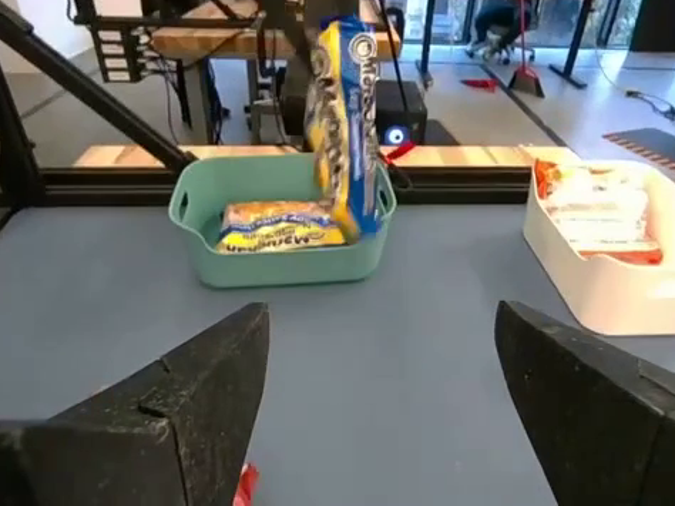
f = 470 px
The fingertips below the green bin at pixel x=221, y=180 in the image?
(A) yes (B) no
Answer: (A) yes
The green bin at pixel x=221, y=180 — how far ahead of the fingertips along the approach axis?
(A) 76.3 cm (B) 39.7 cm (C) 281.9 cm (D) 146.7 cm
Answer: (B) 39.7 cm
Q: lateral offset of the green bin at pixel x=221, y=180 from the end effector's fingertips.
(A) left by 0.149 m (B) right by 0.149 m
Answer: (A) left by 0.149 m
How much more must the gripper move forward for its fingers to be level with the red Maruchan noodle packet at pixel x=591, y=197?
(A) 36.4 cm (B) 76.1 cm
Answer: (A) 36.4 cm
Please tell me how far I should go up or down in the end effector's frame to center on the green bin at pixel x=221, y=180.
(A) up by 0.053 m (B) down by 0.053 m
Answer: (B) down by 0.053 m
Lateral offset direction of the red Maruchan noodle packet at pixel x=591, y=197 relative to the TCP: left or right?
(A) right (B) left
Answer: (A) right
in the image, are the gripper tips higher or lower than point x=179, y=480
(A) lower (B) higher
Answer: (B) higher
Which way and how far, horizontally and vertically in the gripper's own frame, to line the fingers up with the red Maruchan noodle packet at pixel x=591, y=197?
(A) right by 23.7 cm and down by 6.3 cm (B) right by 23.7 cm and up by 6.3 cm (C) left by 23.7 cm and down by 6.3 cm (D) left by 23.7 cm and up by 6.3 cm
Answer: (A) right by 23.7 cm and down by 6.3 cm
